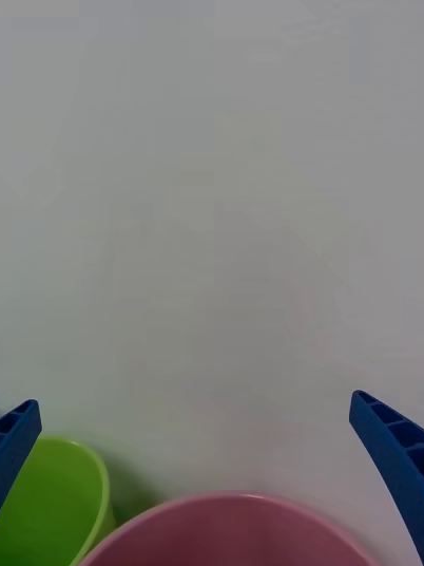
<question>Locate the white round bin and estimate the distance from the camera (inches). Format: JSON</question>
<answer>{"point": null, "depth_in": null}</answer>
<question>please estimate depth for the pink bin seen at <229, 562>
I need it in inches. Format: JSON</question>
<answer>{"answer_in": 9.6}</answer>
